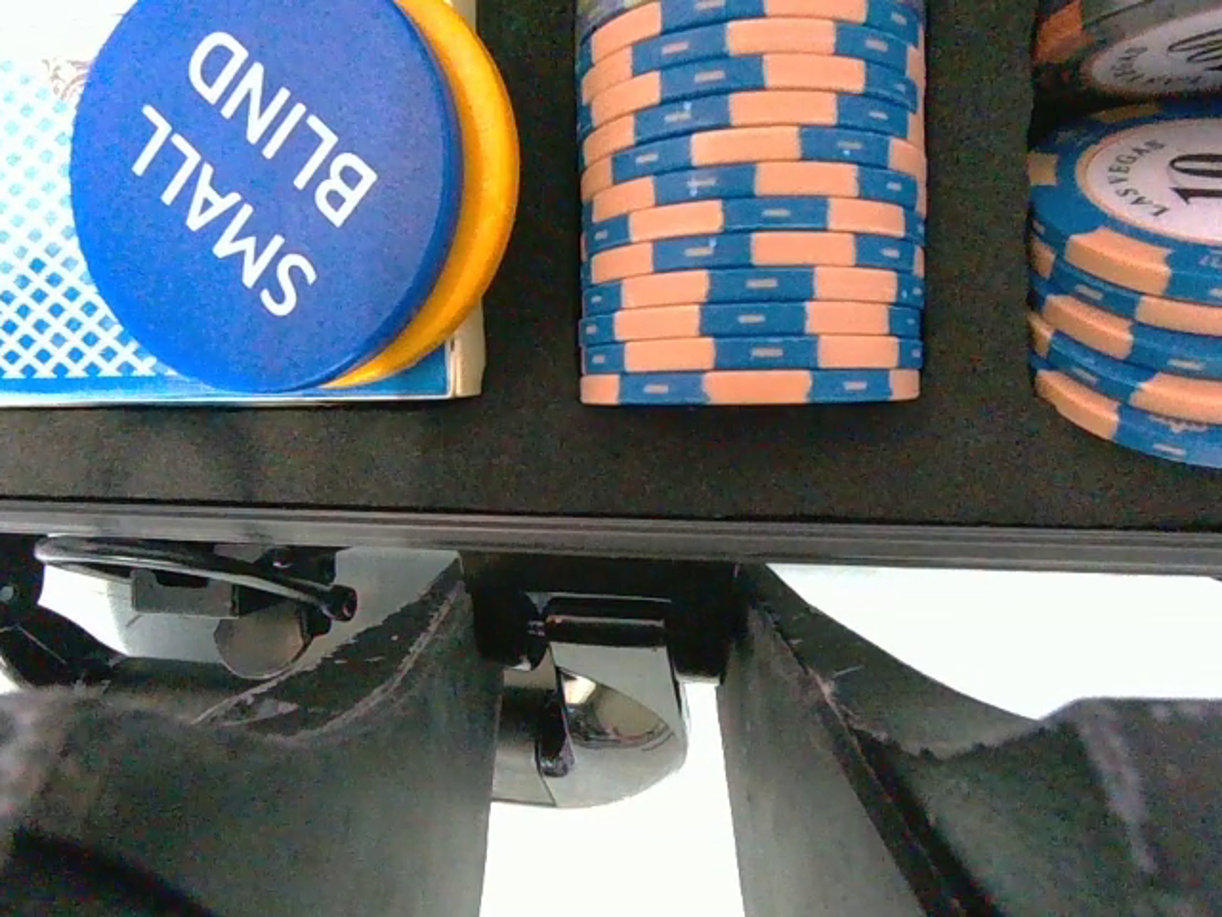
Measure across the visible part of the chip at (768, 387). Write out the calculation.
Physical size ≈ 3.7 cm
Endpoints: (581, 390), (919, 385)
Size in the image = √((919 − 581)² + (390 − 385)²) = 338 px
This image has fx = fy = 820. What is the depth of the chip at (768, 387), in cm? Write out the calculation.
Depth = focal length × physical size ÷ size in the image = 820 × 3.7 ÷ 338 = 9.0 cm
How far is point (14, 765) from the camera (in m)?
0.03
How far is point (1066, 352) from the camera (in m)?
0.09
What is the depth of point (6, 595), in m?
0.14
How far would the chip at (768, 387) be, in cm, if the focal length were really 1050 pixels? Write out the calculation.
Depth = focal length × physical size ÷ size in the image = 1050 × 3.7 ÷ 338 = 11.5 cm
